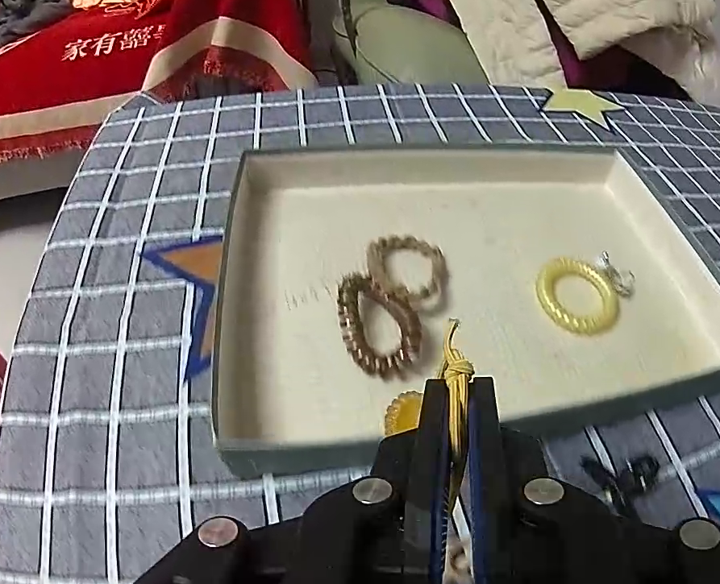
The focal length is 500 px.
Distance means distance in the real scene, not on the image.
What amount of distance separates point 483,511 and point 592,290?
0.795 feet

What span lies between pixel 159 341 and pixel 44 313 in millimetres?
87

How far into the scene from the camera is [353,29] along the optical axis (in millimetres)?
802

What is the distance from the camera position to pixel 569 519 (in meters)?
0.069

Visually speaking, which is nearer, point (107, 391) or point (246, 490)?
point (246, 490)

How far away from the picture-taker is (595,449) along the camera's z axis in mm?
218

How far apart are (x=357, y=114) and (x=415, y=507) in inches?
15.74

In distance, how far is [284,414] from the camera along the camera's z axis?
0.232 meters

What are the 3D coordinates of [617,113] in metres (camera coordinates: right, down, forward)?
(0.277, -0.197, 0.468)

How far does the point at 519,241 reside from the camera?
316 mm

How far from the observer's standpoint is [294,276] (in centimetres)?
29.2

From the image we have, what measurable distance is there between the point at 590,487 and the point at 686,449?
0.210ft

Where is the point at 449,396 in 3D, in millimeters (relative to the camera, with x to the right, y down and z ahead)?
(20, 25, 113)

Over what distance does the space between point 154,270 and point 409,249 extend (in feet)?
0.532

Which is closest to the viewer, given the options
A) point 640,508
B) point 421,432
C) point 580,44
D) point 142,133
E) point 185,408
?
point 421,432

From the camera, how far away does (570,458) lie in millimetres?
215

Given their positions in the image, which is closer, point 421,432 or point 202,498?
point 421,432

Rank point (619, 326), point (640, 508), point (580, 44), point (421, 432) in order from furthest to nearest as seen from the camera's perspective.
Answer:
point (580, 44) > point (619, 326) > point (640, 508) > point (421, 432)

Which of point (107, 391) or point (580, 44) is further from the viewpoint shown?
point (580, 44)

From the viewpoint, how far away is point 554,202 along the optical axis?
0.349 metres

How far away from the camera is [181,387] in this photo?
0.795 feet

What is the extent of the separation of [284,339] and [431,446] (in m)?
0.177

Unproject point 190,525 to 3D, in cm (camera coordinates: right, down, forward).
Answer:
(-7.9, 10.1, 19.4)
